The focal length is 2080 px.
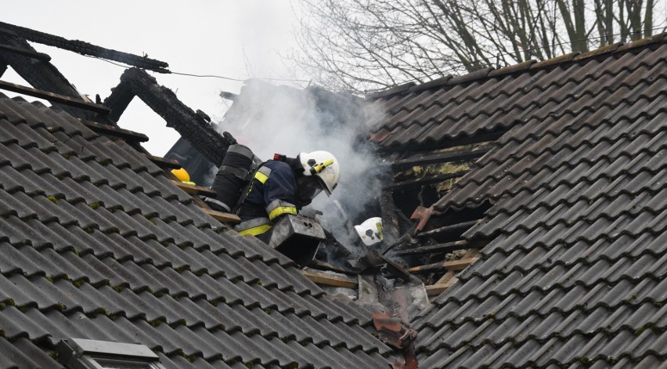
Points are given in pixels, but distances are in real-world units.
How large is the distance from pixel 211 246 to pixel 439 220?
15.7 feet

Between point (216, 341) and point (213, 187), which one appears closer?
point (216, 341)

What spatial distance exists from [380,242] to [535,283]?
6.03 metres

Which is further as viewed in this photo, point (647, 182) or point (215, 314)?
point (647, 182)

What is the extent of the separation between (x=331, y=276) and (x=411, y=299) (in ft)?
2.45

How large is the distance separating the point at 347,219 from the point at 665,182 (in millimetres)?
6809

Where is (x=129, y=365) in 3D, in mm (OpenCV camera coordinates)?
(-1071, 950, 10914)

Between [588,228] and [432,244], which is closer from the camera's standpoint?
[588,228]

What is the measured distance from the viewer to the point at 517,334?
1455 cm

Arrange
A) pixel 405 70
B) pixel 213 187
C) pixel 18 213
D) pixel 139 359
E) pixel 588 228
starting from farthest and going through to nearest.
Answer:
pixel 405 70 > pixel 213 187 > pixel 588 228 > pixel 18 213 > pixel 139 359

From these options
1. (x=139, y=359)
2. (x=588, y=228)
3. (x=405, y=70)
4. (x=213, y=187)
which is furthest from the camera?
(x=405, y=70)

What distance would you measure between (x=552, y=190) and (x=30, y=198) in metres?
5.75

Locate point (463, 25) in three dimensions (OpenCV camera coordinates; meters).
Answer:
(2.84, -3.48, 45.47)

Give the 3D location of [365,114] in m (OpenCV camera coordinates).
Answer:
(0.38, -0.83, 24.73)

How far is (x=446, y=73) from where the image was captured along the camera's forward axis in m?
45.4

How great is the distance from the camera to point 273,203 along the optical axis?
17609 mm

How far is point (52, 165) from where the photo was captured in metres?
15.0

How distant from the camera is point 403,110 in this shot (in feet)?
79.2

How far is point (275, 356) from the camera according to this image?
13227mm

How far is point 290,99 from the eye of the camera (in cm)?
2711

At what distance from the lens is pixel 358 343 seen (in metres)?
15.0

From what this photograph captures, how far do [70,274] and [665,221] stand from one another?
196 inches

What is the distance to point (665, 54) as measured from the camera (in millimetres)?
21109
